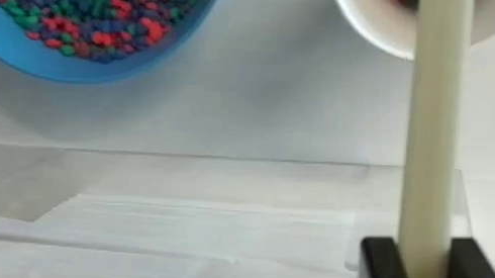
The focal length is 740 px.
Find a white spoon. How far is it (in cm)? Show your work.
Pixel: (435, 88)
Edges: (407, 129), (458, 133)
Span in pixels = √((458 - 407)² + (133 - 129)²) = 51 px
Actual span ≈ 1.0 cm
Distance = focal length · actual span / span in pixels = 740 · 1.0 / 51 = 14.5 cm
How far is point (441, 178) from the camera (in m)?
0.152
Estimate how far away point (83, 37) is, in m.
0.402
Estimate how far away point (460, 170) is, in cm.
44.1
